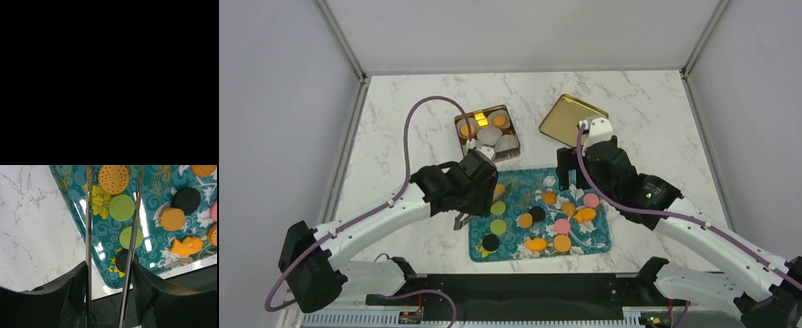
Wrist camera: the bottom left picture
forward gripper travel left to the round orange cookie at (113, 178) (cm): 13.0
